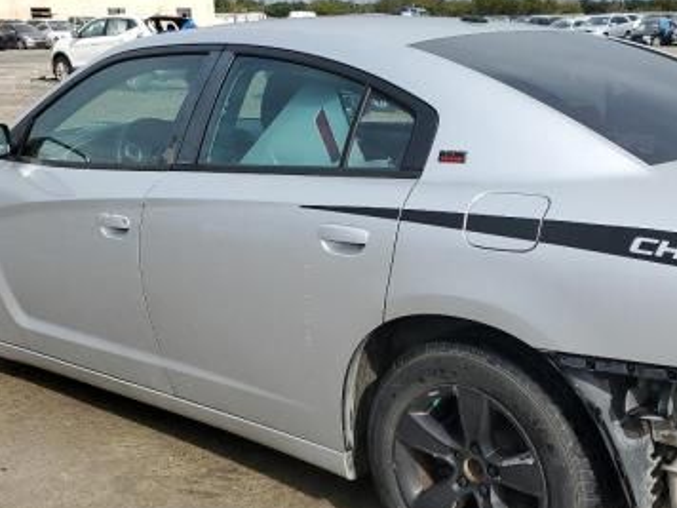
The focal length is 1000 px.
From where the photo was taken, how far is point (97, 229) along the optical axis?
3.68 meters

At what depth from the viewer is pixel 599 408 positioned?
2370 millimetres

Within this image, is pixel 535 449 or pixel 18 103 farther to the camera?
pixel 18 103

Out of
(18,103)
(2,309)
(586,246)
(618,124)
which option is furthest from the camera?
(18,103)

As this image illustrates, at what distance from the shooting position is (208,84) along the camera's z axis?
11.4 feet

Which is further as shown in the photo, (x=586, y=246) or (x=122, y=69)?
(x=122, y=69)

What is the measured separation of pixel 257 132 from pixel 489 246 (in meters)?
1.11

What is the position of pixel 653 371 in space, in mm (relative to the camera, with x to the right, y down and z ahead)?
(728, 273, 2250)

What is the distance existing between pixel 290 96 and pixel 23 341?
1709 mm

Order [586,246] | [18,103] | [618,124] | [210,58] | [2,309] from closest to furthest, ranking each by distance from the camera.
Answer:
[586,246] < [618,124] < [210,58] < [2,309] < [18,103]

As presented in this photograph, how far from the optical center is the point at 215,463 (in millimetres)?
3783

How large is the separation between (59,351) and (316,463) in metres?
1.36

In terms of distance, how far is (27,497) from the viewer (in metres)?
3.62

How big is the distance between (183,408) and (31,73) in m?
27.7

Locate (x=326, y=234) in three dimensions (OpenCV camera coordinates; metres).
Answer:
(-0.03, -0.05, 2.91)

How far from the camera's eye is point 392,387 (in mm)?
2852

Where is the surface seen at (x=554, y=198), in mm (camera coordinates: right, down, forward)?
(543, -140, 2486)

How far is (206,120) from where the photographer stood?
11.3 feet

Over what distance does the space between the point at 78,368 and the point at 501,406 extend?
2.01 metres

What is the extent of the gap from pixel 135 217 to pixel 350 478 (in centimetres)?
116

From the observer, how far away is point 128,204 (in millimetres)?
3549

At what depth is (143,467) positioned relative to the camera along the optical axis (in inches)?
149

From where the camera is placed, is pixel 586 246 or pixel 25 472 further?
pixel 25 472
